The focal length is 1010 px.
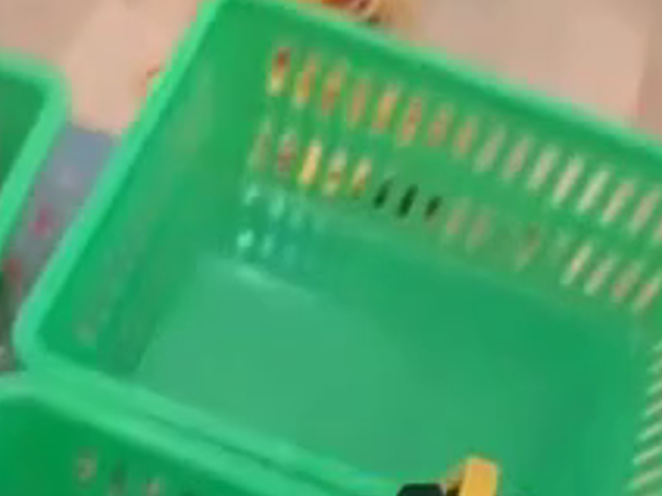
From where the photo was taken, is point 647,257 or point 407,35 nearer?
point 647,257

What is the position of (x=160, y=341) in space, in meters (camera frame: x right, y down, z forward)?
(-0.044, 0.025, 0.262)

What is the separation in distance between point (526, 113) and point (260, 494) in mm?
120

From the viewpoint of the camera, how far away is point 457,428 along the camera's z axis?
0.868 feet

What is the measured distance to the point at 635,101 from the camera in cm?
57.1

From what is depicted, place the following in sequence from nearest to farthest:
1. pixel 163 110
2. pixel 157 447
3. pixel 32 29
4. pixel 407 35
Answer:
pixel 157 447
pixel 163 110
pixel 32 29
pixel 407 35

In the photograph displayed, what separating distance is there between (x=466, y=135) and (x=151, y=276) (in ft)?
0.279

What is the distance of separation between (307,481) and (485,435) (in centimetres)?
9.8

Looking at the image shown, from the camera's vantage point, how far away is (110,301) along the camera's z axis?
0.219m

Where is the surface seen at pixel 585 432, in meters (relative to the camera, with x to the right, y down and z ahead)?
(0.069, 0.050, 0.269)

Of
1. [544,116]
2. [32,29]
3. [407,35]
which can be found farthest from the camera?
[407,35]

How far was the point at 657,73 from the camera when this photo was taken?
1.924 ft

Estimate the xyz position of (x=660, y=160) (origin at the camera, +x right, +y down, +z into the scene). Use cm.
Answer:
(8.0, -2.1, 24.5)

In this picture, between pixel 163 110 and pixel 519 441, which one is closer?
pixel 163 110

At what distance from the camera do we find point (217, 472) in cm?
17.6

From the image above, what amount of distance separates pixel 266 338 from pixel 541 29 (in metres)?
0.376

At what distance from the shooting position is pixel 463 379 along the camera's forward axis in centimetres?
27.0

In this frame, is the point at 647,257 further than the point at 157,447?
Yes

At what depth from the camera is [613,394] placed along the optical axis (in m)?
0.275

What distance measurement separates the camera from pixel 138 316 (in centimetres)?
24.3

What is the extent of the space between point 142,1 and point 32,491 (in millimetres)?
379

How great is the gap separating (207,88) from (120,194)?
4.8cm

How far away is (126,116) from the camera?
489 mm
